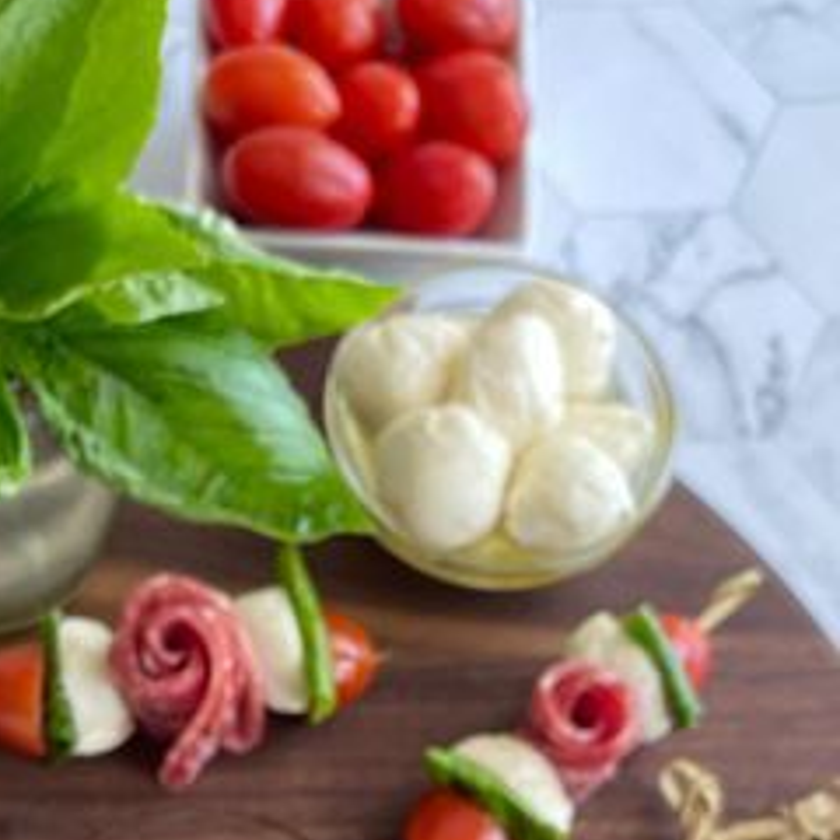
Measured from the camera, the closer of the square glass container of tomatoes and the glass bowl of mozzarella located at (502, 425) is the glass bowl of mozzarella.
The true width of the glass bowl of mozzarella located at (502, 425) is 7.3 centimeters.
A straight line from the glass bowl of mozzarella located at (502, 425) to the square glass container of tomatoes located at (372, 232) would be 15.9 centimeters long.
